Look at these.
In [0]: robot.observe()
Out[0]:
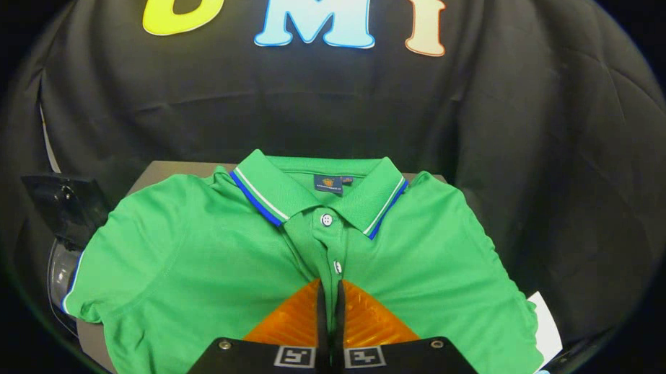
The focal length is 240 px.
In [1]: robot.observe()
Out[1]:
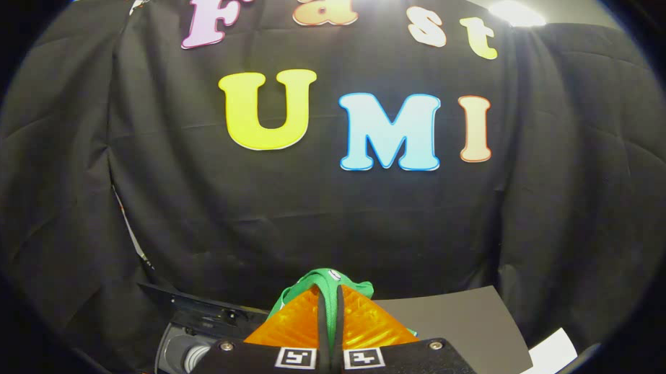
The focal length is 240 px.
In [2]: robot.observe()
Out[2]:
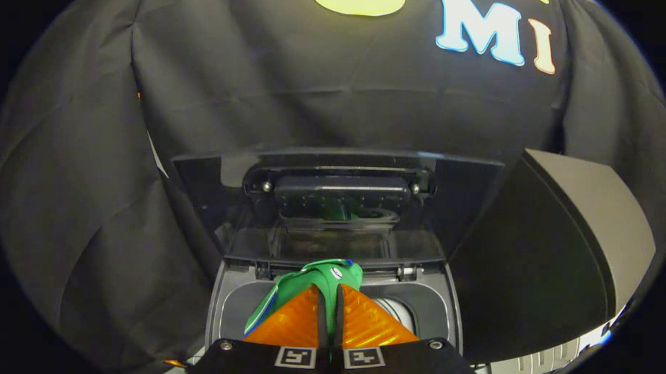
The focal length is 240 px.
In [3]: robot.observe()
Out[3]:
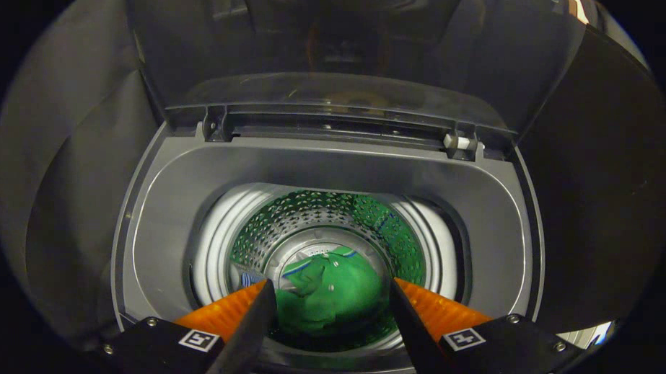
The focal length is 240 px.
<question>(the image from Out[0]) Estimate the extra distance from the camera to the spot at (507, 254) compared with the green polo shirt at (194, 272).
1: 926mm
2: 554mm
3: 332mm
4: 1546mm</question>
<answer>2</answer>
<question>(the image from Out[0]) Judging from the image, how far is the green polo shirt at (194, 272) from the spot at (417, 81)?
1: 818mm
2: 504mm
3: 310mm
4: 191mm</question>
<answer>1</answer>
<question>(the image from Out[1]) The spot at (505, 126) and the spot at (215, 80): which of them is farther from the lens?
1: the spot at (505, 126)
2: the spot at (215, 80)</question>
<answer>1</answer>
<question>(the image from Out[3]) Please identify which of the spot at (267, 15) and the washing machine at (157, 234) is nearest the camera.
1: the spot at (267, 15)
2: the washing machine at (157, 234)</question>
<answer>1</answer>
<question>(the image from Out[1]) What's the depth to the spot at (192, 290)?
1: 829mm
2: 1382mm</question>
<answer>1</answer>
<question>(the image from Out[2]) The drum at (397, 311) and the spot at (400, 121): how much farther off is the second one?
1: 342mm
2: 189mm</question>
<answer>1</answer>
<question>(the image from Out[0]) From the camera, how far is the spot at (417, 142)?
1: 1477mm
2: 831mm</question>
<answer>2</answer>
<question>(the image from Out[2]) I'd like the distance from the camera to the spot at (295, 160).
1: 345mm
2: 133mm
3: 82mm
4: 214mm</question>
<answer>4</answer>
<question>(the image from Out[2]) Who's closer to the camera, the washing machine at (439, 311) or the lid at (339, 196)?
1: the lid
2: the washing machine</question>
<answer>1</answer>
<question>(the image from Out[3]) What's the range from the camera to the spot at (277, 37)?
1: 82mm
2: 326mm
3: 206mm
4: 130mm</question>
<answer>4</answer>
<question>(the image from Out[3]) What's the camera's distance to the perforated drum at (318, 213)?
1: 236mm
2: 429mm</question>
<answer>1</answer>
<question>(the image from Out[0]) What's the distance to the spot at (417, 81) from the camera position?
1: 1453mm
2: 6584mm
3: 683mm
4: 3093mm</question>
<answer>3</answer>
